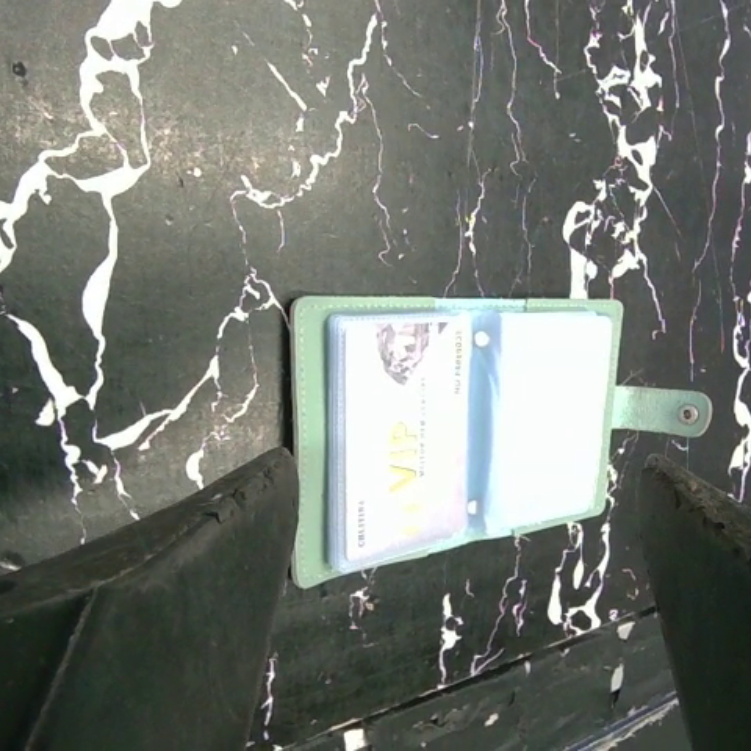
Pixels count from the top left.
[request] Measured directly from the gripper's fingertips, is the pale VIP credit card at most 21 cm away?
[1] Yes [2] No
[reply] 1
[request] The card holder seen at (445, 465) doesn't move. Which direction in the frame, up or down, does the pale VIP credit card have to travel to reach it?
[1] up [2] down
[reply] 2
